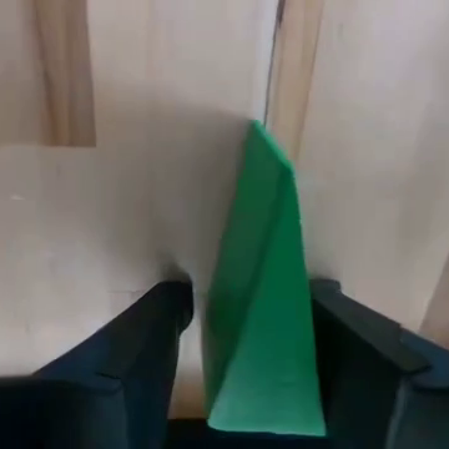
### Distance of the green wedge-shaped block near (261,287) from the gripper fingertips? Roughly is fine. Say it as you would aloud.
Three centimetres

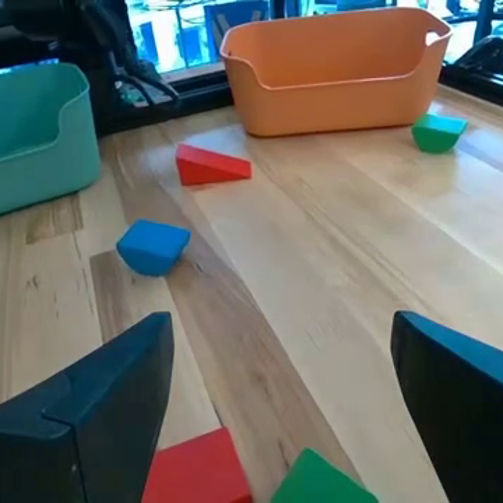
### Distance of the red block near (201,463) from the gripper fingertips? Roughly is fine. Say it as you would aloud.
Nine centimetres

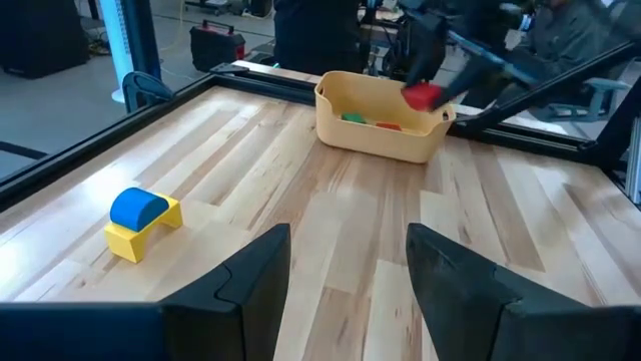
### Distance of the red block from the gripper fingertips? Roughly is fine. Say it as you would aloud.
Twenty-nine centimetres

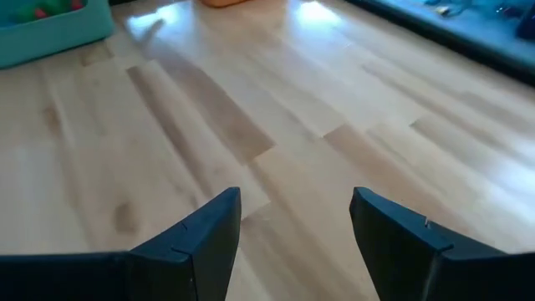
### Distance of the teal tray near (54,30) from the gripper fingertips? Roughly is fine. Say it as you would aloud.
Forty-four centimetres

